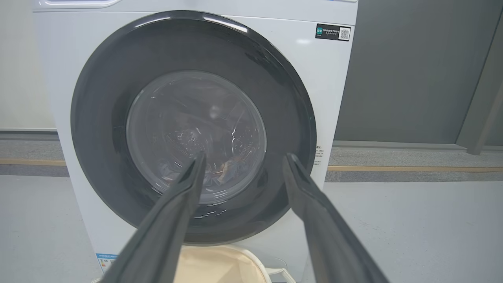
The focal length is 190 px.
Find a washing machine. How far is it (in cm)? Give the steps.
Location: (184, 77)
Edge pixels: (60, 140), (332, 140)
Apparent size = 332 - 60 = 272 px
Actual size ~ 59.7 cm
Distance from the camera = focal length * actual size / apparent size = 190 * 59.7 / 272 = 41.7 cm
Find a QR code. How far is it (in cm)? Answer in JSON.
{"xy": [344, 30], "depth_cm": 36.4}
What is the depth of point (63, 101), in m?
0.365
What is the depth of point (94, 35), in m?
0.331
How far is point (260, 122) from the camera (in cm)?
40.8
